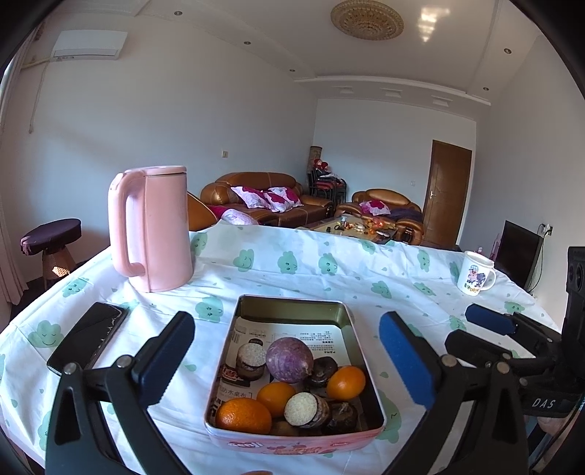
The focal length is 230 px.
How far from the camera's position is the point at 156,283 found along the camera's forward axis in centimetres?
34.5

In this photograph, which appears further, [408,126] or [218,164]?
[408,126]

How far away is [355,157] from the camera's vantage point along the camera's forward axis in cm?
422.4

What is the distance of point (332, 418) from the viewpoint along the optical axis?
0.158 m

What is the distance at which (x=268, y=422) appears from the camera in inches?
5.64

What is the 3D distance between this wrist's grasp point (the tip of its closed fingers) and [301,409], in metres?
0.105

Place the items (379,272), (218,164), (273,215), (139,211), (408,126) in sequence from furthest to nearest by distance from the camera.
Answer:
1. (408,126)
2. (218,164)
3. (273,215)
4. (379,272)
5. (139,211)

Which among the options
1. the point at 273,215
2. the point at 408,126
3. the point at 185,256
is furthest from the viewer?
the point at 408,126

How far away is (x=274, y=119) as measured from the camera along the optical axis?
3372mm

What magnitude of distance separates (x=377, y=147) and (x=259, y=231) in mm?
4410

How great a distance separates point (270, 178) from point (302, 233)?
3.060 metres

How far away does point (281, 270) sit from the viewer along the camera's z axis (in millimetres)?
483

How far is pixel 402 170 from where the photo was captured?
3.792 metres

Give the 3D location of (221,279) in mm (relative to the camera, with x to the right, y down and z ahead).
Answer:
(-118, 54, 396)

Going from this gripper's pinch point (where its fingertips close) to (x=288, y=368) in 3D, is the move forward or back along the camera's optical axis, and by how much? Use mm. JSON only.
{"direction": "forward", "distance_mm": 61}

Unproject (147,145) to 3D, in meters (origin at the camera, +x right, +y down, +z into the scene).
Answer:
(-1.459, -1.108, 1.840)

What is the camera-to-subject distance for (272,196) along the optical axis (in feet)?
9.696

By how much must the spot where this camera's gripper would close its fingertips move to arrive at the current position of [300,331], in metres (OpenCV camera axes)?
(0.021, 0.081, 0.174)

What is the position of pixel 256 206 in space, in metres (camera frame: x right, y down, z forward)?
(-0.347, -0.507, 2.540)

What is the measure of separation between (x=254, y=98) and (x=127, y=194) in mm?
3450

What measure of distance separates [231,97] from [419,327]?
3304 millimetres

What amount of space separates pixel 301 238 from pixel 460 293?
45.0 cm

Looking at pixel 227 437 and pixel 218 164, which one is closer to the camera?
pixel 227 437

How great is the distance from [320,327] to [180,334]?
0.256m

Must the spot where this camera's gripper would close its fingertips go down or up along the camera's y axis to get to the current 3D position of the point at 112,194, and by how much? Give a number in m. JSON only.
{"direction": "up", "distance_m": 0.111}

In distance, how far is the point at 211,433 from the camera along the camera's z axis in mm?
121
